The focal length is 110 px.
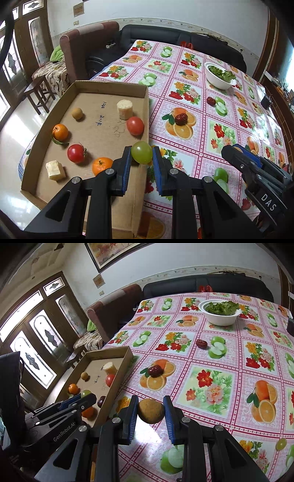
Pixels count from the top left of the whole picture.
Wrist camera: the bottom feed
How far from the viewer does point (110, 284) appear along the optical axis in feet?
5.688

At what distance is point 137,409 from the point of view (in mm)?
106

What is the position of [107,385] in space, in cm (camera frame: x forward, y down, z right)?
(27.7, 4.3, -11.0)

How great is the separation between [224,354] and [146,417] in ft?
0.768

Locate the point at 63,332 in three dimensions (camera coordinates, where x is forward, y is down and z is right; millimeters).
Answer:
(2253, -973, -2317)

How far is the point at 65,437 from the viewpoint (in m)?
0.070

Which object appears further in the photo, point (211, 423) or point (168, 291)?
point (168, 291)

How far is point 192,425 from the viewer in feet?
0.226

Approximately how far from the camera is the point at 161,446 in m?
0.151

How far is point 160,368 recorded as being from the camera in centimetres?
25.0

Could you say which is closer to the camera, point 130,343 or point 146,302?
point 130,343

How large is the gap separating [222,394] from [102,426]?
0.196 metres

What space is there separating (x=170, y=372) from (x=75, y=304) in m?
3.537

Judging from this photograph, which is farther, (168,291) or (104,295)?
(104,295)

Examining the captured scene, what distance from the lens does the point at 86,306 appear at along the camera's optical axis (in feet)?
8.294

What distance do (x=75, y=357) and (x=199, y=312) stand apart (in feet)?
5.739

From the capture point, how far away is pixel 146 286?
4.549 ft
